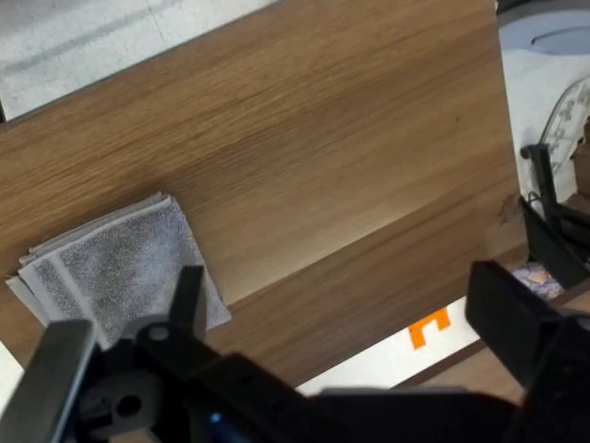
(1) Estimate the real-world distance between the towel @ (123, 264) and the spot at (530, 146).
Solution: 162.2 cm.
(2) In this picture, how far from the camera is the spot at (259, 288)?
Solution: 56.6 cm.
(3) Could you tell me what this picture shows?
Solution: A robot gripper's camera looks down on a wooden surface with a folded cloth on it, with part of the black gripper in view and various items around the edges.
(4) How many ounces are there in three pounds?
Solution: There are 48 ounces in three pounds.
(5) For my depth test, please say which of the spot at (563, 370) and the towel @ (123, 264) is the farther object.
Solution: The towel @ (123, 264).
(6) How far does the camera sit from the spot at (263, 236)?
Solution: 54.5 cm.
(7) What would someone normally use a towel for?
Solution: A towel is normally used for drying or wiping things.
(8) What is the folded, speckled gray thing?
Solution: It looks like a folded cloth or towel.
